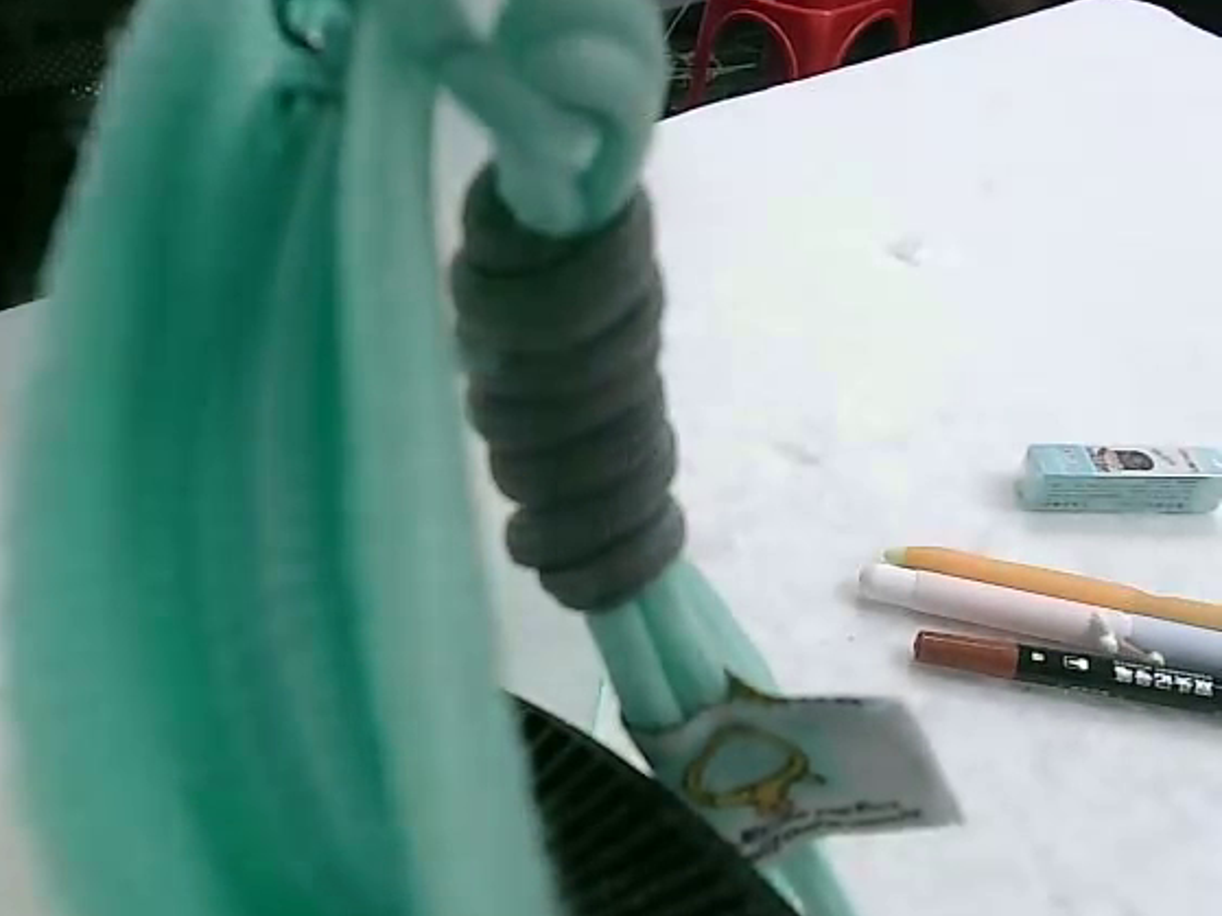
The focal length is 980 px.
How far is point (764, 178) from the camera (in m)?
0.48
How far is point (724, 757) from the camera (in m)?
0.15
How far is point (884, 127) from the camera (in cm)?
50.2
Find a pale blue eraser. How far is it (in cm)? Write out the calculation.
Pixel: (1120, 477)
Edges: (1119, 447), (1119, 512)
Size in the image = 512 - 447 = 65 px
True size ~ 2.0 cm
Depth = focal length * true size / size in the image = 980 * 2.0 / 65 = 30.2 cm
